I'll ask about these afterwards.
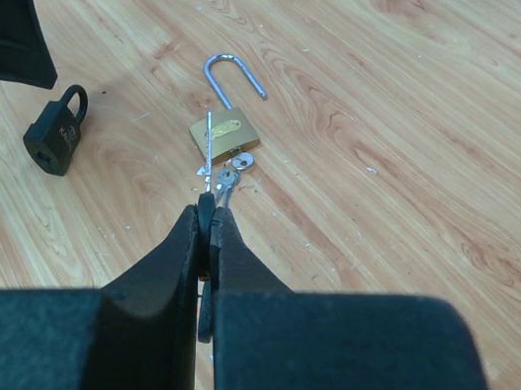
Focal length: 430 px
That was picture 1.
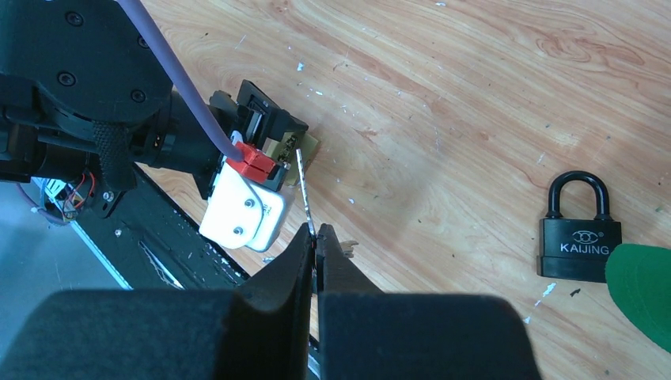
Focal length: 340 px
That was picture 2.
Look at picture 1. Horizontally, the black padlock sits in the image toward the left.
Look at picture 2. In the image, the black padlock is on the right.
